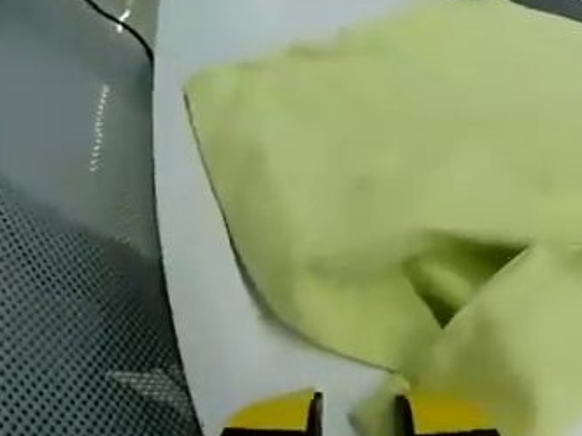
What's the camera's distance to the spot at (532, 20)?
22.4 cm

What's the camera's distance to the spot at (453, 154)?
16.4 cm

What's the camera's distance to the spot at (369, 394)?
11.9 cm

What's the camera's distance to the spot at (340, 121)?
18.8 cm

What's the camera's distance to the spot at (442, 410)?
8.7 cm

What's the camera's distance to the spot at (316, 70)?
21.5 cm

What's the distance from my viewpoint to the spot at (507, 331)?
9.6 cm

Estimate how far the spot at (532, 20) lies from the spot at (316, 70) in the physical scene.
19.0 cm

